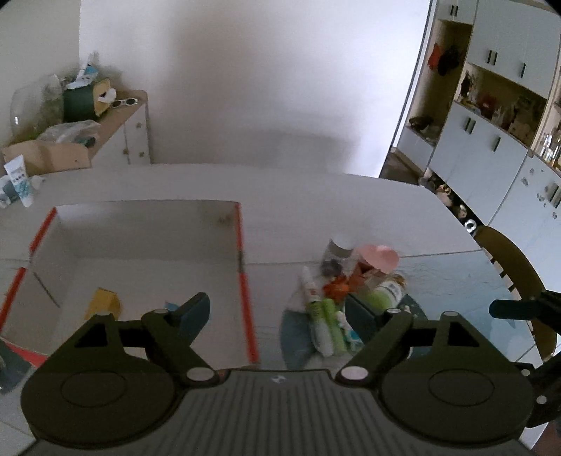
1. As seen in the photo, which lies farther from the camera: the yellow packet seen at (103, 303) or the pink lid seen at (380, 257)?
the pink lid
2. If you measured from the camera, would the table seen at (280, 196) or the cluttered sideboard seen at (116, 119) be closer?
the table
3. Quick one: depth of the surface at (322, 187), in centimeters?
about 59.3 cm
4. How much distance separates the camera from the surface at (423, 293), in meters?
about 0.401 m
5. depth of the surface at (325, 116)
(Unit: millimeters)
about 1189 mm
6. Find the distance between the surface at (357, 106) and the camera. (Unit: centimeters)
about 116.8 cm
